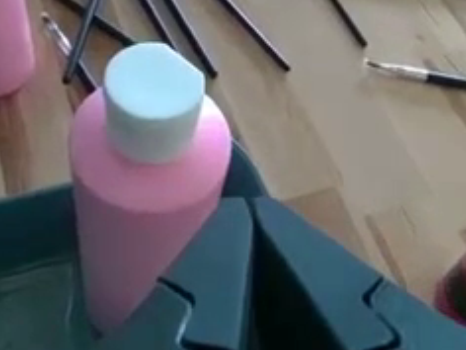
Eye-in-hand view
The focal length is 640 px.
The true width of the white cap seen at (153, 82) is 2.5 centimeters.
